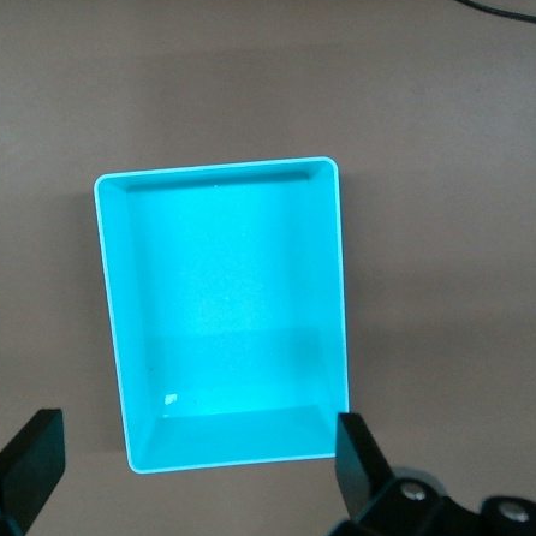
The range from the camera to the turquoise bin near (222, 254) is 57 cm.
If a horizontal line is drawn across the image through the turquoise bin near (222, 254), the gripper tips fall below it.
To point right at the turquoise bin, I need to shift 0 cm to the right and 1 cm up.
